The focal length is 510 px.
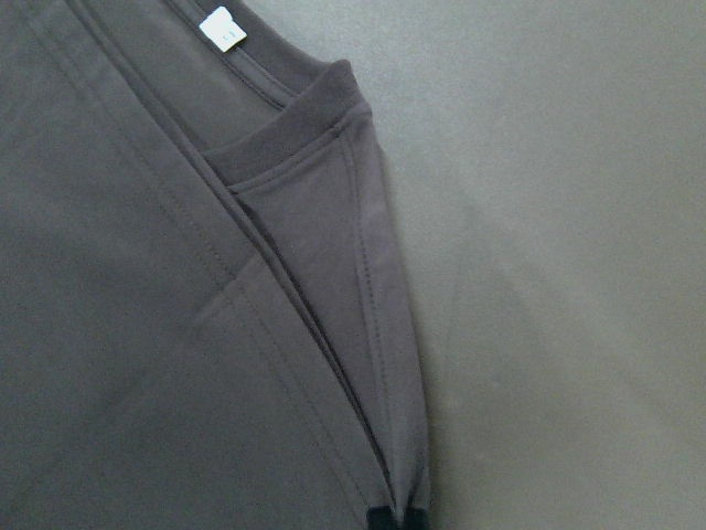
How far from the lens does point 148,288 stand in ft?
0.68

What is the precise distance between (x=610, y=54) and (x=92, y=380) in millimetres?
239

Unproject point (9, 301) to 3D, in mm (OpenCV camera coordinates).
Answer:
(-146, 16, 215)

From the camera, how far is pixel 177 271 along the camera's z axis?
0.20 m

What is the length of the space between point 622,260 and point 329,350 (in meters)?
0.11

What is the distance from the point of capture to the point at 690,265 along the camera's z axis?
0.589ft

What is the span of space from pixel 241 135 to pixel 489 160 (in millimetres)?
99

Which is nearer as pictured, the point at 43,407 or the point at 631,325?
the point at 631,325

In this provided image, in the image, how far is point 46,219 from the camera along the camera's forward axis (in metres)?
0.22

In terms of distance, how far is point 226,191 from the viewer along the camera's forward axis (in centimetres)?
20.5

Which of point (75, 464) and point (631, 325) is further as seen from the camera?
point (75, 464)

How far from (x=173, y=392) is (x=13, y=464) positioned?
0.07 metres

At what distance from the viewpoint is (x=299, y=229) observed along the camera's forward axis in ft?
0.66

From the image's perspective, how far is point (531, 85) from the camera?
19.5 centimetres

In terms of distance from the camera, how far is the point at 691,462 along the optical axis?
17.2 centimetres

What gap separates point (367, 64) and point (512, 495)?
0.17 m

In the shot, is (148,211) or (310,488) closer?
(310,488)

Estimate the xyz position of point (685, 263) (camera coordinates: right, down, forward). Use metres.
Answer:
(0.117, 0.000, 0.180)

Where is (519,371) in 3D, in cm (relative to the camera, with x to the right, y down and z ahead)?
(5.9, 3.9, 18.4)

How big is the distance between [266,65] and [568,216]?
13.3 cm

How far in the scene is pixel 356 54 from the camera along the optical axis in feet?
0.68
